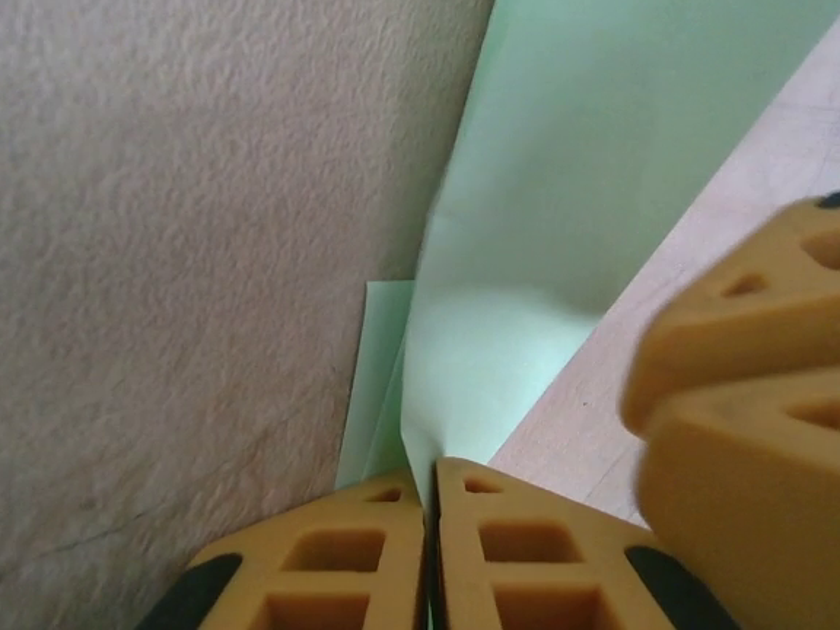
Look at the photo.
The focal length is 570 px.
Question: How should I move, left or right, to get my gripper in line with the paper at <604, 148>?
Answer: right

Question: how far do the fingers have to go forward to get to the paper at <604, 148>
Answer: 2.2 centimetres

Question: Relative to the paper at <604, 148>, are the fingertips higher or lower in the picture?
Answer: lower

